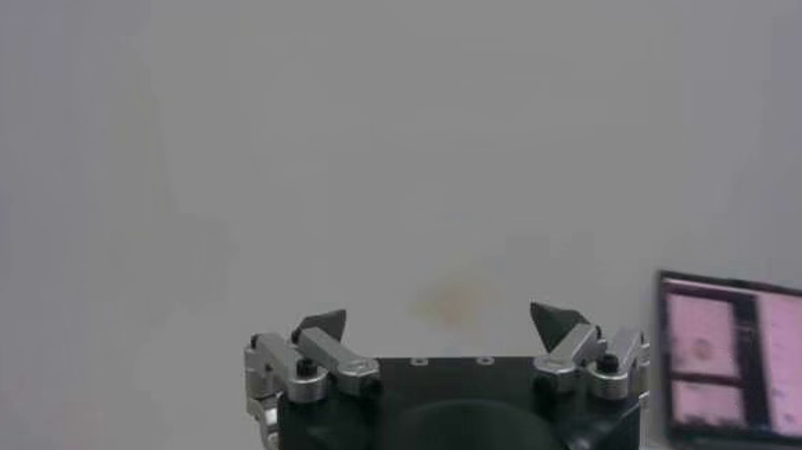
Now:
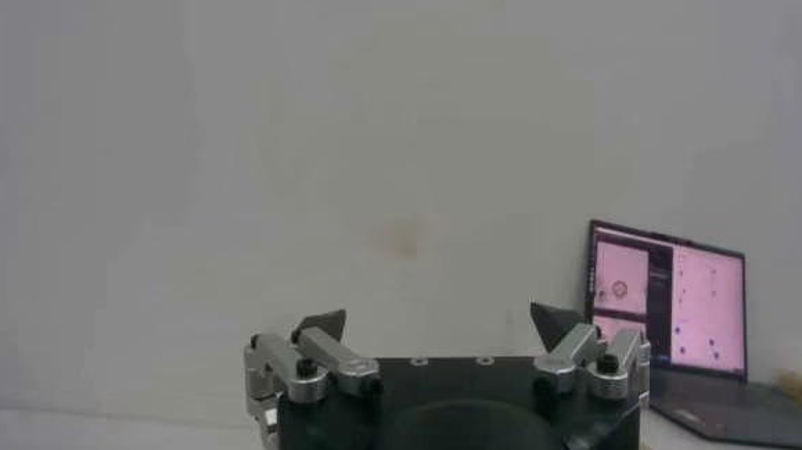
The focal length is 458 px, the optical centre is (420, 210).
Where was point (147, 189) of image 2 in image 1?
[183, 273]
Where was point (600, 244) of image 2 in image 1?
[672, 297]
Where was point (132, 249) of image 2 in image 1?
[169, 338]
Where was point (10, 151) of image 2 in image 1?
[51, 245]
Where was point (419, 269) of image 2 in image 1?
[471, 340]
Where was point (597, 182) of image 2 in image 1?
[661, 228]
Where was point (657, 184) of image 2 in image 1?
[729, 225]
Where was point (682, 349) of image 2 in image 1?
[788, 417]
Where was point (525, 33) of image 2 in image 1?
[564, 78]
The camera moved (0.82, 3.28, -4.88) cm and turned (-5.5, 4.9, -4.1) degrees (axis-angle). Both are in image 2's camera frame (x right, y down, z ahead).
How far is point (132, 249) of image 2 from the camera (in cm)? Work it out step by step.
In image 1: (169, 338)
Lens distortion: small
Corrected for the turn = (169, 338) rotated by (5.5, -4.9, 4.1) degrees = (114, 277)
Shift in y = 277 - 249 = 28 px
Pixels from centre = 277 - 210 = 67 px
Depth = (focal length * move down - pixels from centre * move ahead) / shift = (458 * 3.28 - 67 * (-4.88)) / 28 = (1502.24 - (-326.96)) / 28 = 1829.2 / 28 = 65.3 cm
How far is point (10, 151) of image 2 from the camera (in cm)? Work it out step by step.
In image 1: (51, 245)
Lens distortion: small
Corrected for the turn = (51, 245) rotated by (5.5, -4.9, 4.1) degrees = (-19, 172)
Shift in x = -19 - 10 = -29 px
Pixels from centre = -19 - 420 = -439 px
Depth = (focal length * move right - pixels from centre * move ahead) / shift = (458 * 0.82 - (-439) * (-4.88)) / (-29) = (375.56 - 2142.32) / (-29) = -1766.76 / (-29) = 60.9 cm
